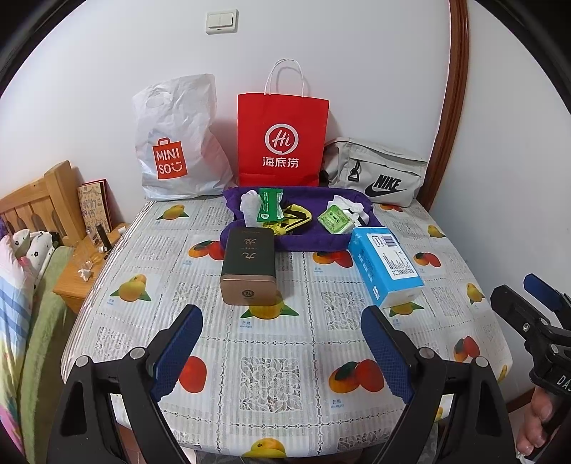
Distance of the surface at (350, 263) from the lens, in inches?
16.7 inches

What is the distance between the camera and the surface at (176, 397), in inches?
8.3 inches

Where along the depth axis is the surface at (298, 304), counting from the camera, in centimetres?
34.4 centimetres

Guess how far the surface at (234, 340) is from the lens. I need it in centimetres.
28.7 centimetres

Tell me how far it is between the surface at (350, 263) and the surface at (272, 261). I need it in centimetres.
18.2 centimetres

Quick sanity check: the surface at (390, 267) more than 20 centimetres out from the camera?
yes

